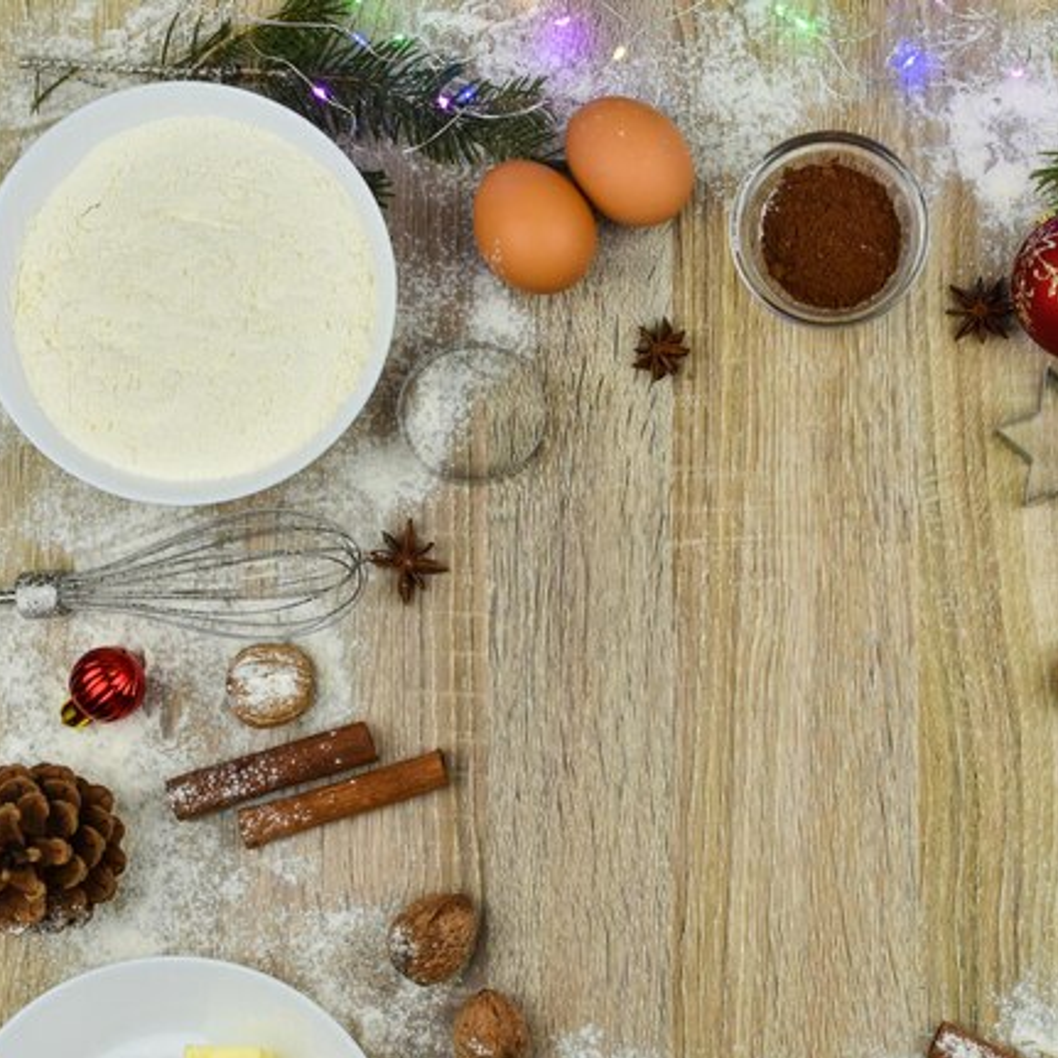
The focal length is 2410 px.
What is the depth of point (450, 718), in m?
0.99
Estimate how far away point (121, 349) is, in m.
0.95
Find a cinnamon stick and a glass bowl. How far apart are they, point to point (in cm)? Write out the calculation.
Cinnamon stick: pixel (271, 772), depth: about 97.9 cm
Glass bowl: pixel (853, 160), depth: about 97.5 cm
Offset in the image plane: about 34.3 cm
Depth offset = 97.9 - 97.5 = 0.4 cm
Total distance = sqrt(offset in the image plane^2 + depth offset^2) = sqrt(34.3^2 + 0.4^2) = 34.3 cm
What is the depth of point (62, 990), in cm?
95.3
